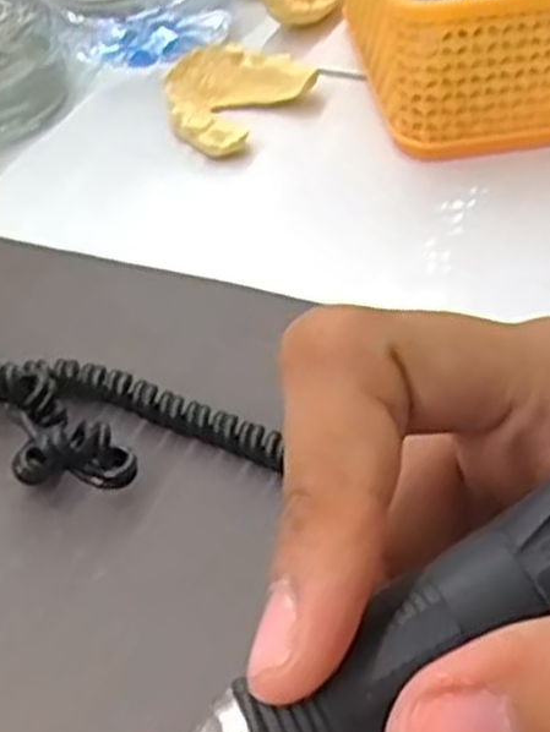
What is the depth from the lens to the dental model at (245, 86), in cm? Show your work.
Edges: (163, 78), (317, 77)
Physical size across the view ≈ 6.1 cm
Size in the image = sqrt((317 - 163)^2 + (78 - 77)^2) = 154 px
Focal length ≈ 960 px
Depth = focal length * physical size / size in the image = 960 * 6.1 / 154 = 38.0 cm
